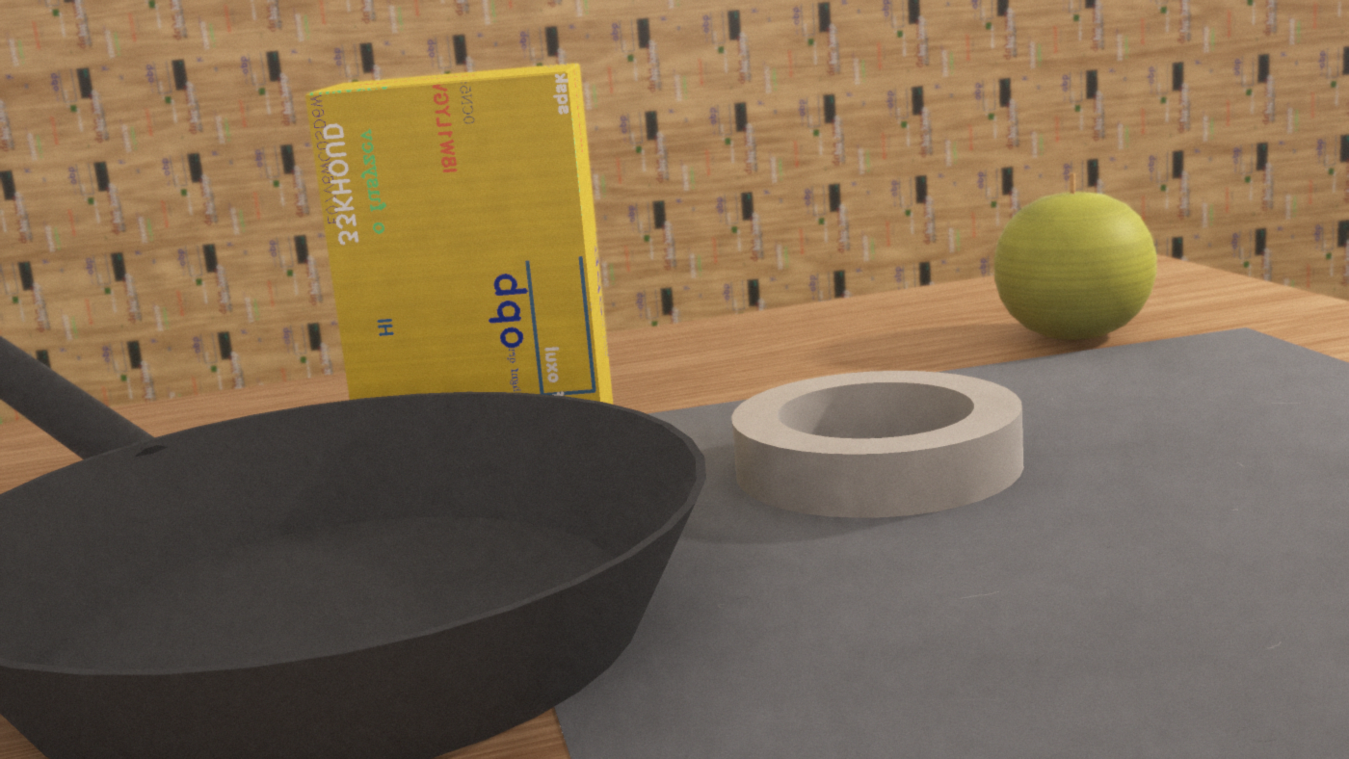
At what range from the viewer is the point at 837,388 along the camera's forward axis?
614 mm

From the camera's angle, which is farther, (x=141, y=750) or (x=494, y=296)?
(x=494, y=296)

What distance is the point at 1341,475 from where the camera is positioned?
533mm

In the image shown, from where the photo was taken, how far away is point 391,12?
3.501 metres

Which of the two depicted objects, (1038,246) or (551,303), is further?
(1038,246)

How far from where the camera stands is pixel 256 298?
3643 mm

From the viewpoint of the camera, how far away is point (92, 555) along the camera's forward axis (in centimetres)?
51.0

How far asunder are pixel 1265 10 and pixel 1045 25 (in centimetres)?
55.4

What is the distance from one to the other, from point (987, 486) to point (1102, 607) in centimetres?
10.2

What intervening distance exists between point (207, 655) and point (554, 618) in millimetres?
136

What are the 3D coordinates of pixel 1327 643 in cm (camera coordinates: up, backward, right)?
(-7.3, -40.9, 17.9)

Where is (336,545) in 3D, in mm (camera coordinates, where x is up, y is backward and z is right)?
(-60, -539, -122)

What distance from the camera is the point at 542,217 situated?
580 mm

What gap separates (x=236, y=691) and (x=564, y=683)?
0.304 feet

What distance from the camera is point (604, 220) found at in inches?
144.34

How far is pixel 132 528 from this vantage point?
1.727 feet
